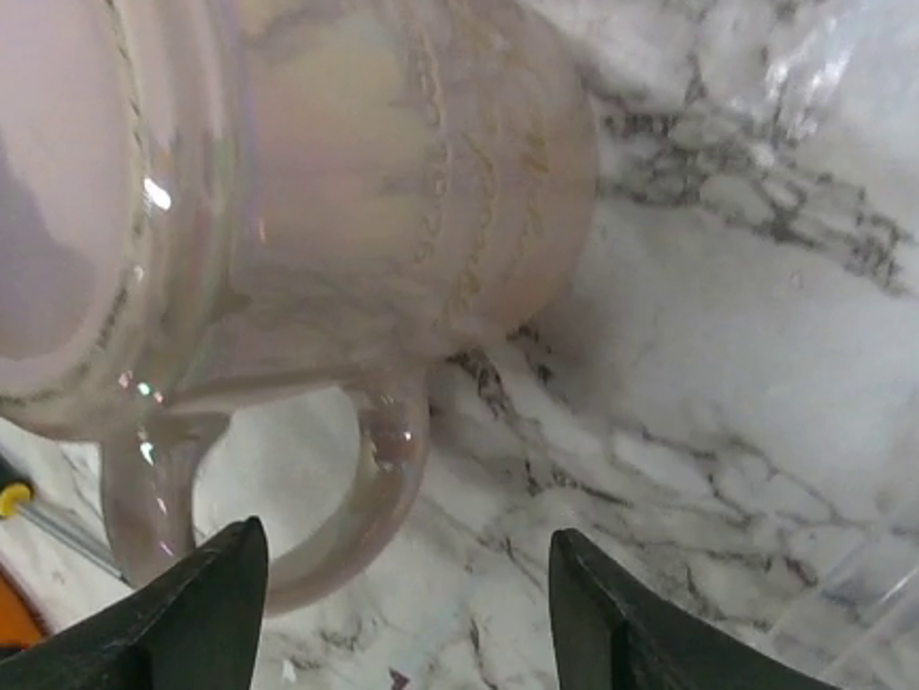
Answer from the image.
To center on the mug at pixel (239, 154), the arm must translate left.
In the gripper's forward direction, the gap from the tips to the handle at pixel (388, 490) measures 2 cm.
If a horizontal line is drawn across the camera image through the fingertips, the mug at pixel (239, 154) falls above it.
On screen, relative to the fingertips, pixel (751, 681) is lower.
